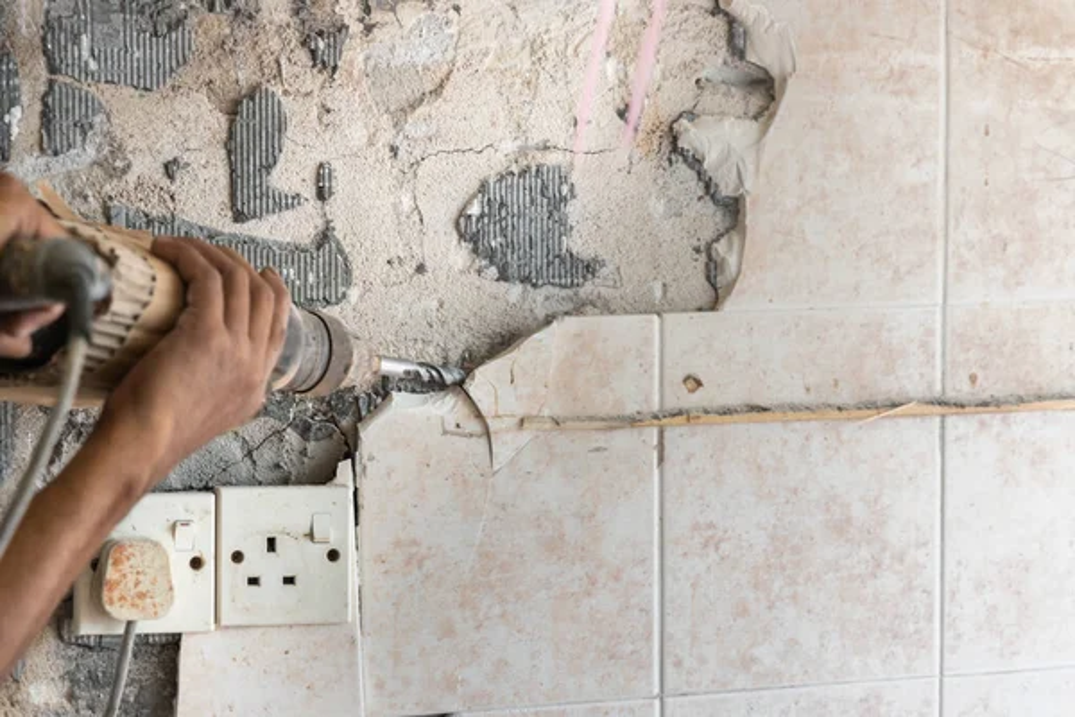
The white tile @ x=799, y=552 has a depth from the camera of 113 cm.
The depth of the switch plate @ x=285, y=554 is 106 cm.
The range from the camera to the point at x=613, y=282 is 111 cm.
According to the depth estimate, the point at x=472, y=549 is 109 cm from the camera.
